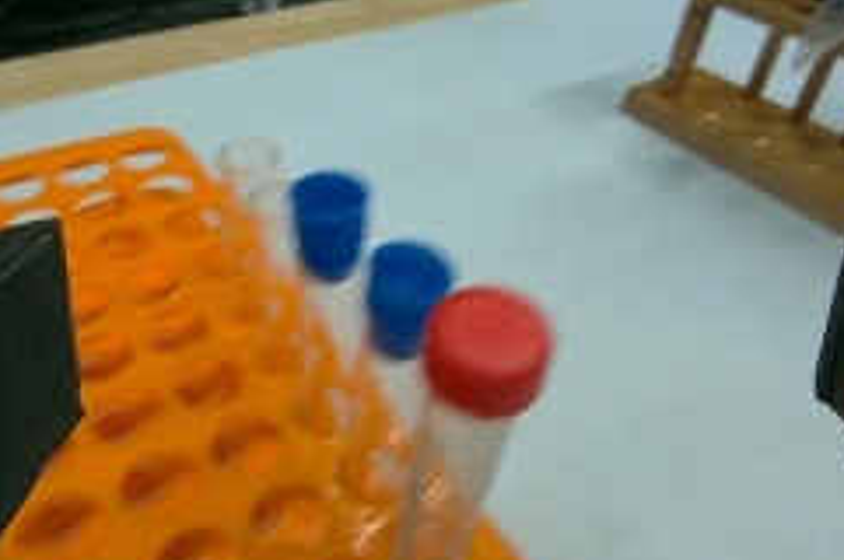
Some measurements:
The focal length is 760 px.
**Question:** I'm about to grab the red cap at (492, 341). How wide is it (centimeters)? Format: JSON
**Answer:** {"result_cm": 1.9}

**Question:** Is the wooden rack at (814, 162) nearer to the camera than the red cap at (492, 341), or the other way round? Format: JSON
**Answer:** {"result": "red cap"}

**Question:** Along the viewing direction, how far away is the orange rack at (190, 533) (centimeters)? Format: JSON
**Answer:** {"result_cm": 16.9}

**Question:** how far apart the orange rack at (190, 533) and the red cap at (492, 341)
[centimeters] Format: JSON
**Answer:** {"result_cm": 9.2}

